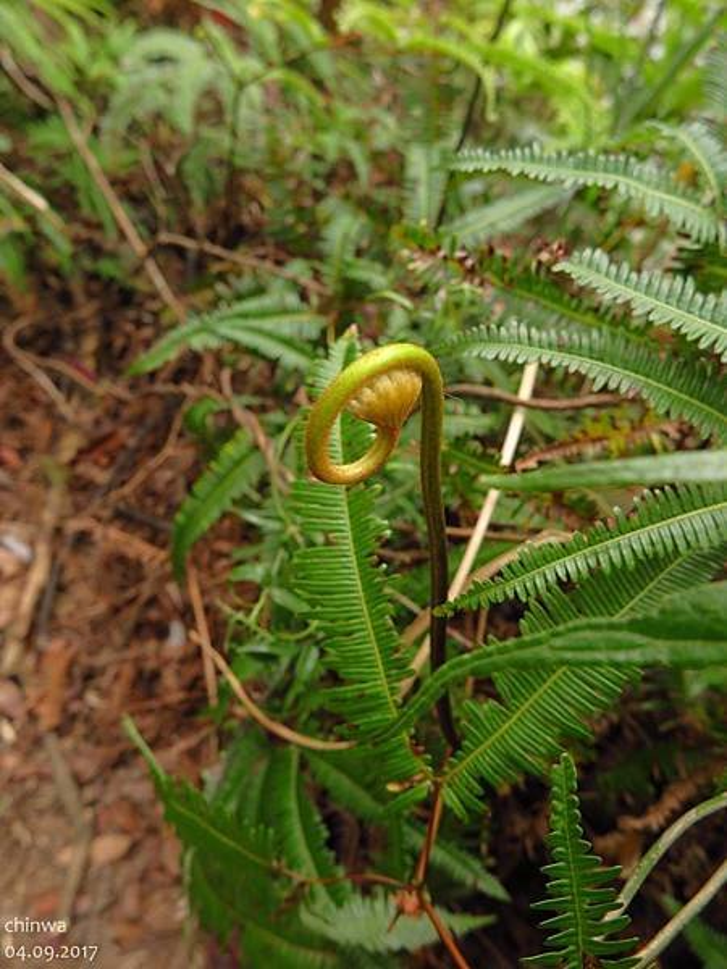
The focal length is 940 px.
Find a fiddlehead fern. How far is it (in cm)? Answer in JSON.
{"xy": [390, 412], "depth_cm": 31.1}
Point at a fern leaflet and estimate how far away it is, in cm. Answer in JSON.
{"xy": [352, 599], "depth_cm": 41.0}
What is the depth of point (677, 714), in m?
0.533
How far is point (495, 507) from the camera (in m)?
0.510
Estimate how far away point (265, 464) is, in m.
0.578
